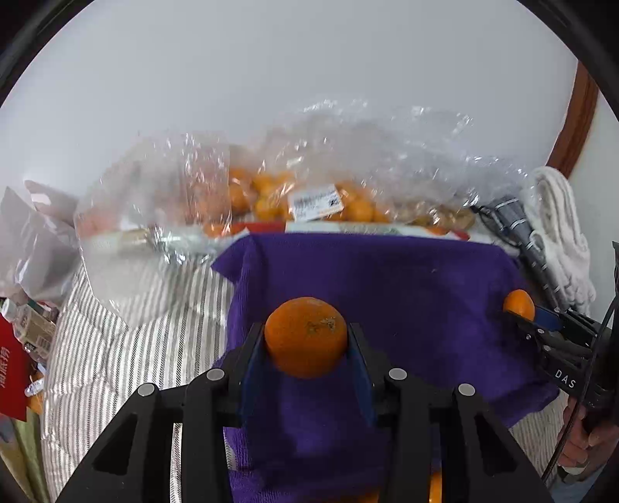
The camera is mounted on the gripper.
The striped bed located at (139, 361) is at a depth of 15.5 centimeters.
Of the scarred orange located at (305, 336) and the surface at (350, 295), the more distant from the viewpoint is the surface at (350, 295).
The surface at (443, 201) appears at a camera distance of 28.5 centimeters.
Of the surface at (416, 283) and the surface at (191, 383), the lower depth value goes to the surface at (191, 383).
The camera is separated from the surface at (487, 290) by 23.3 centimeters.
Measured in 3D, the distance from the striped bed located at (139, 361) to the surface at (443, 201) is 39.8 centimeters.
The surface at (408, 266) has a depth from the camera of 24.1 centimeters.
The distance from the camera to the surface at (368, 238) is 22.6 centimeters.
